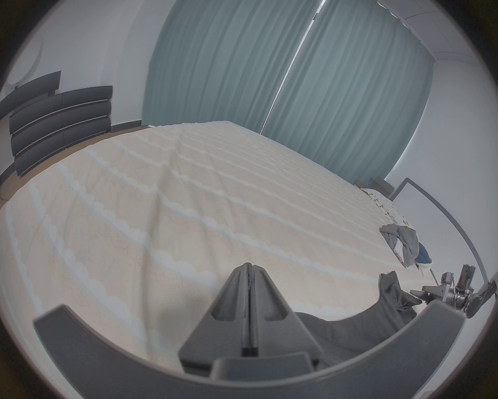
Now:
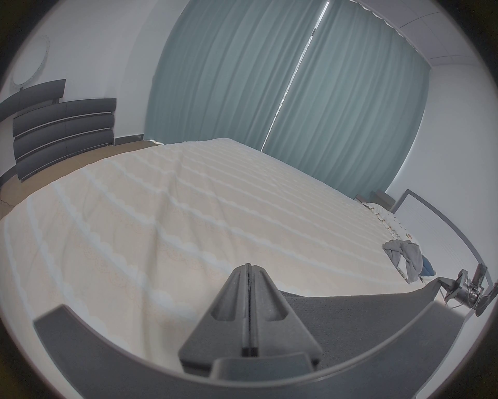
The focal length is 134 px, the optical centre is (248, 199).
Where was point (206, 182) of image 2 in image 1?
[206, 158]
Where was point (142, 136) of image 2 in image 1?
[140, 122]
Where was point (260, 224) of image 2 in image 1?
[258, 196]
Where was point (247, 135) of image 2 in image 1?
[246, 117]
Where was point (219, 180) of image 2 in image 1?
[218, 157]
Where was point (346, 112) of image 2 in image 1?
[347, 97]
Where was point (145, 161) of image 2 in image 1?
[146, 139]
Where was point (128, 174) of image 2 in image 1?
[129, 151]
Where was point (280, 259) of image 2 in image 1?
[278, 227]
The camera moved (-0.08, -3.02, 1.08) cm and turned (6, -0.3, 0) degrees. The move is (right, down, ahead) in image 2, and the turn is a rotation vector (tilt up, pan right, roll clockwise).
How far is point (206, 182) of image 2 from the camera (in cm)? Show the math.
Match in image 1: (206, 158)
Lens distortion: small
Corrected for the turn = (206, 158) rotated by (-6, 0.3, 0) degrees = (208, 173)
Disparity in y = 173 - 182 = -9 px, too small to triangulate
Depth ≈ 35.5 cm
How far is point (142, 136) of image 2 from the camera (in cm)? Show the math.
Match in image 1: (140, 122)
Lens distortion: too large to triangulate
Depth ≈ 161.5 cm
